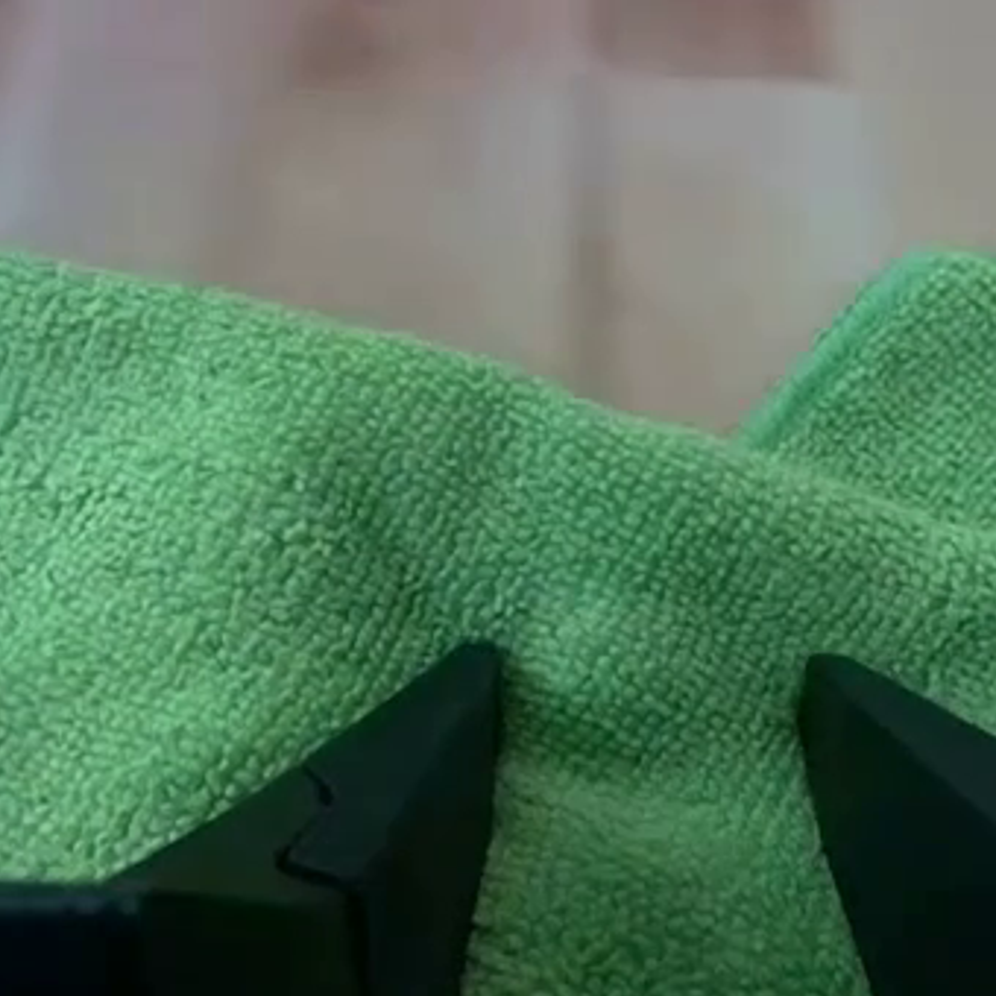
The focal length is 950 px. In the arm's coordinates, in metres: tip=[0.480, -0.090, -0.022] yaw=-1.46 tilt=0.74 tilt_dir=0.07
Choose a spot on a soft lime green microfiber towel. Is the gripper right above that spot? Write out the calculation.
Soft lime green microfiber towel: at (77, 517)
Going straight down, the gripper lands at: (670, 701)
Offset right in the image ~ -0.066 m
Offset up in the image ~ 0.016 m
Image right, in the arm's axes = (cos(yaw), sin(yaw)) = (cos(-1.46), sin(-1.46)) = (0.111, -0.994)
Image up, in the arm's axes = (-sin(yaw), cos(yaw)) = (0.994, 0.111)
Move = offset right * image right + offset up * image up = -0.066 * (0.111, -0.994) + 0.016 * (0.994, 0.111) = (0.009, 0.067) m
Goal = tip + move = (0.480, -0.090) + (0.009, 0.067) = (0.489, -0.023) m
Length of the move = sqrt(0.009**2 + 0.067**2) = 0.068 m
Lined up (within 0.02 m)? 0.068 >= 0.02, so no
